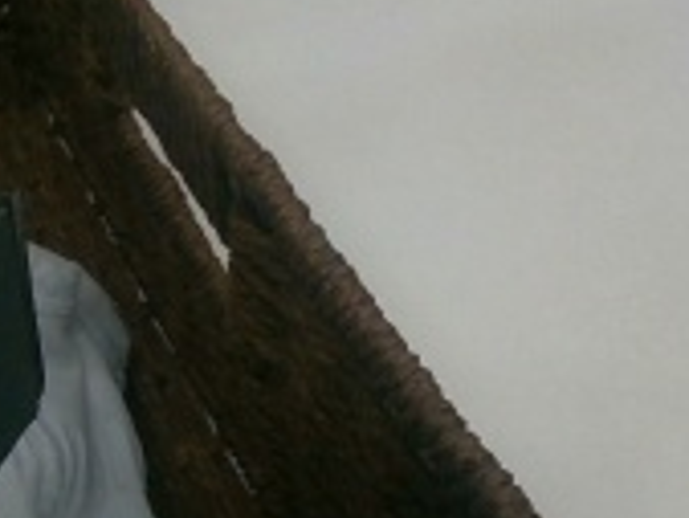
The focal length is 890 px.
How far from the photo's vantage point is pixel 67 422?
8.39 inches

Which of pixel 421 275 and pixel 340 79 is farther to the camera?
pixel 340 79

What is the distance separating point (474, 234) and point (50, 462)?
177 mm

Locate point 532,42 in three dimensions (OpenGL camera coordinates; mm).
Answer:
(91, 105, -418)

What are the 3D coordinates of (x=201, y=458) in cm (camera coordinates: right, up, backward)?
(-3.9, -5.5, -25.2)

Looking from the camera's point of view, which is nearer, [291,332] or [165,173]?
[291,332]

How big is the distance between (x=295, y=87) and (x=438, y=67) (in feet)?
0.22

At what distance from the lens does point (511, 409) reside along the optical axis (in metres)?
0.27

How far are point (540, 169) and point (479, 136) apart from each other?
0.099 ft

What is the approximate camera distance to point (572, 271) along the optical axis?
0.32m

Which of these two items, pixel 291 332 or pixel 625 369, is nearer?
pixel 291 332

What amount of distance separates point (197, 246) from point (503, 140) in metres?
0.18

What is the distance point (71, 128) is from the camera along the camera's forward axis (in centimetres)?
32.1

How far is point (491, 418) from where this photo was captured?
0.27 meters

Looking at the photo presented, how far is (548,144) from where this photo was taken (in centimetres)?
36.4

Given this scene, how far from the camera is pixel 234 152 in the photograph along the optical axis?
0.17m

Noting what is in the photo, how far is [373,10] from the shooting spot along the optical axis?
428 millimetres
